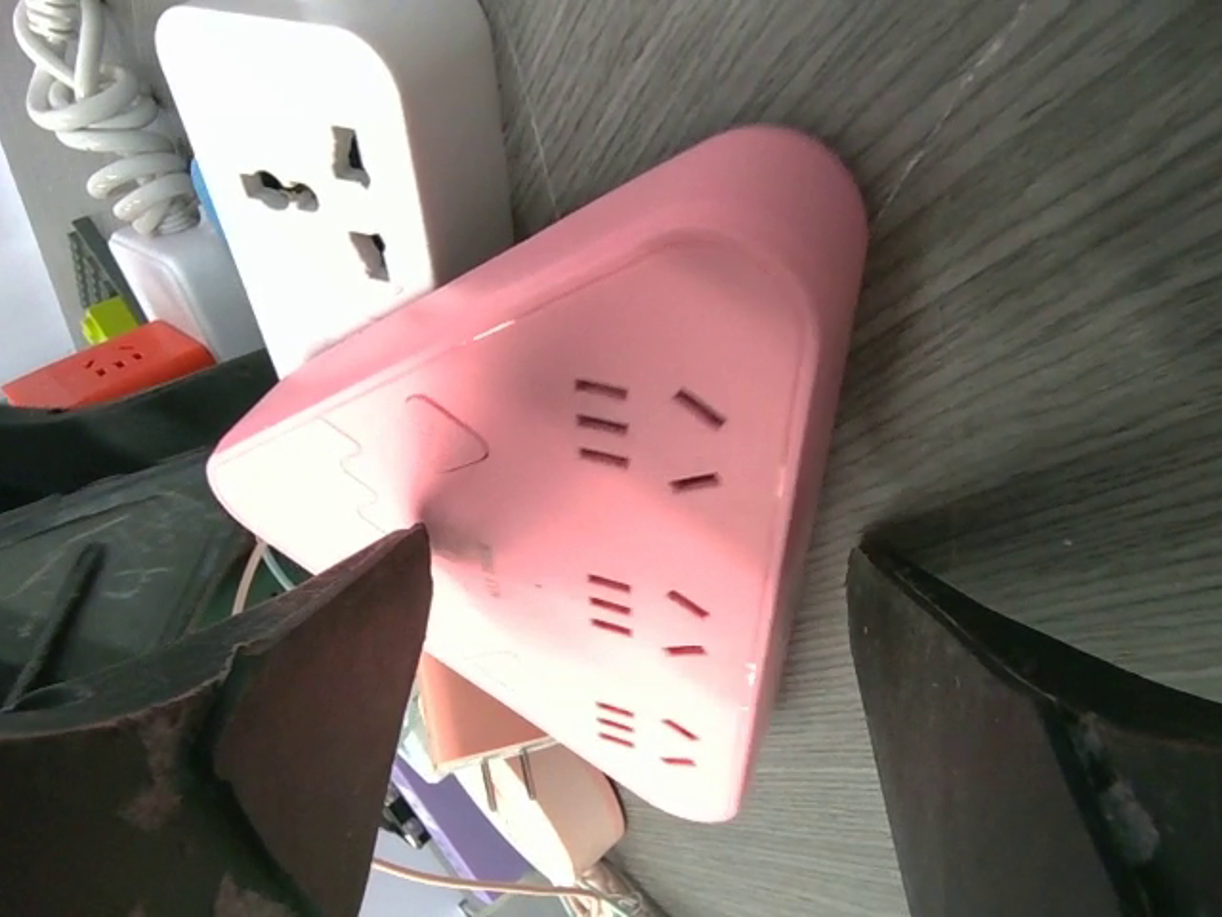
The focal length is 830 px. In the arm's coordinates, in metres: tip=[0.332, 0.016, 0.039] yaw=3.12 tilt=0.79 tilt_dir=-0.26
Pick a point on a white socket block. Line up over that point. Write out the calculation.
White socket block: pixel (337, 172)
Going straight down, the gripper lands at: (636, 554)
Error right in the image ≈ -0.069 m
Error up in the image ≈ 0.053 m
Image right, in the arm's axes = (cos(yaw), sin(yaw)) = (cos(3.12), sin(3.12)) = (-1.000, 0.022)
Image up, in the arm's axes = (-sin(yaw), cos(yaw)) = (-0.022, -1.000)
Move = error right * image right + error up * image up = -0.069 * (-1.000, 0.022) + 0.053 * (-0.022, -1.000) = (0.068, -0.055) m
Goal = tip + move = (0.332, 0.016) + (0.068, -0.055) = (0.400, -0.039) m
Length of the move = sqrt(0.068^2 + (-0.055)^2) = 0.087 m
Lined up before the move (within 0.02 m)? 0.087 >= 0.02, so no
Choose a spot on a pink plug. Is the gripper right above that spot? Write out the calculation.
Pink plug: pixel (508, 736)
Going straight down, the gripper lands at: (636, 554)
Error right in the image ≈ -0.053 m
Error up in the image ≈ -0.120 m
Image right, in the arm's axes = (cos(yaw), sin(yaw)) = (cos(3.12), sin(3.12)) = (-1.000, 0.022)
Image up, in the arm's axes = (-sin(yaw), cos(yaw)) = (-0.022, -1.000)
Move = error right * image right + error up * image up = -0.053 * (-1.000, 0.022) + (-0.120) * (-0.022, -1.000) = (0.056, 0.119) m
Goal = tip + move = (0.332, 0.016) + (0.056, 0.119) = (0.388, 0.135) m
Length of the move = sqrt(0.056^2 + 0.119^2) = 0.132 m
Lined up (within 0.02 m)? 0.132 >= 0.02, so no
